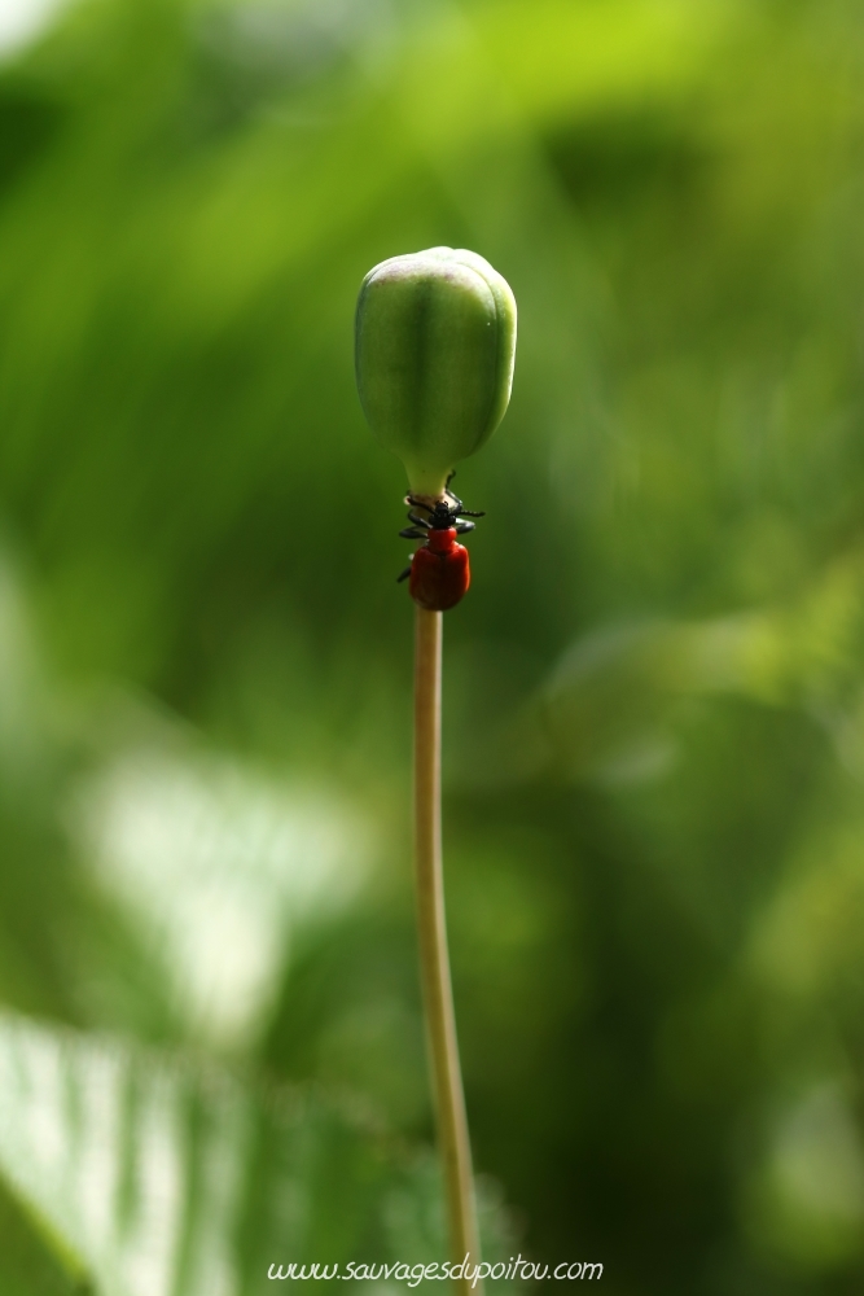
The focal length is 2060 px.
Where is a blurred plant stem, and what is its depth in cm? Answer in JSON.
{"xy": [435, 949], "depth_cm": 15.1}
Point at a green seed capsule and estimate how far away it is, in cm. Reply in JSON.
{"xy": [435, 359], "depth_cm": 13.0}
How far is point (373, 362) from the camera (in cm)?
13.2
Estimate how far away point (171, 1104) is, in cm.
19.5
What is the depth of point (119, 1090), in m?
0.193
